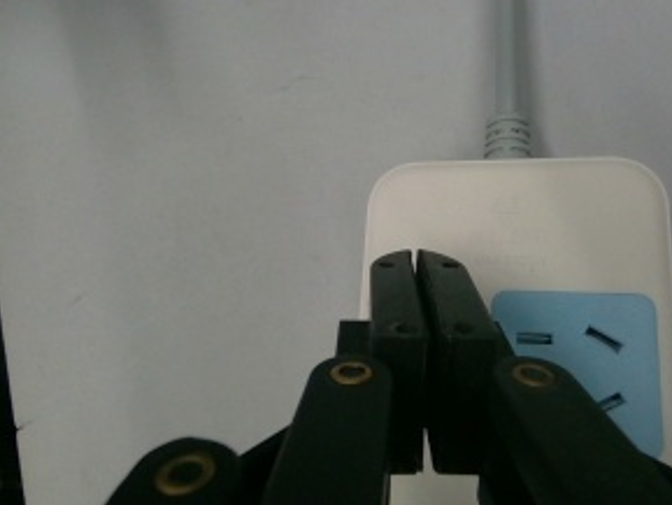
How far is pixel 582,222 located from the strip located at 522,219? Use a full sentence.
Answer: The distance separating pixel 582,222 and the strip located at 522,219 is roughly 1.3 cm.
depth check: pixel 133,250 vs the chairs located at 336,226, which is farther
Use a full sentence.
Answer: I'd need a view that shows the chairs, and this one doesn't.
